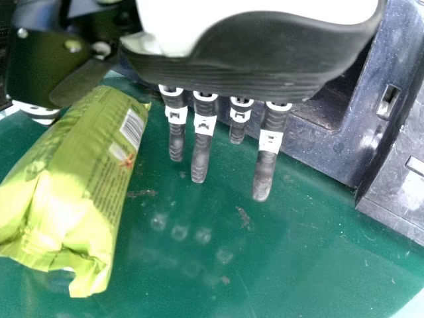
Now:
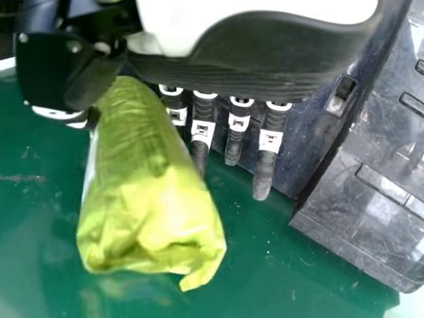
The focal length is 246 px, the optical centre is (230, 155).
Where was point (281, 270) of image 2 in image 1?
[354, 245]
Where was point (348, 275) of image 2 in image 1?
[402, 245]
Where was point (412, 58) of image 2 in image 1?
out of view
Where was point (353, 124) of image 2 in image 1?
[402, 126]
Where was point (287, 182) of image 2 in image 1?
[347, 174]
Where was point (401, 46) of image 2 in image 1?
out of view
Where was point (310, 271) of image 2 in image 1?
[374, 245]
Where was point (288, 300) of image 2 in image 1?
[362, 267]
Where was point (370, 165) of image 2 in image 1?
[416, 157]
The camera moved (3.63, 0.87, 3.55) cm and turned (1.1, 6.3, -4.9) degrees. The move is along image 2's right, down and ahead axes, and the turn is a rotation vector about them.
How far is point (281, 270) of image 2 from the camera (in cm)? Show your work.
In image 1: (354, 245)
Lens distortion: too large to triangulate
Estimated depth ~ 13.4 cm
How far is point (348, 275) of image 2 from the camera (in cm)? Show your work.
In image 1: (402, 245)
Lens distortion: too large to triangulate
Estimated depth ~ 14.6 cm
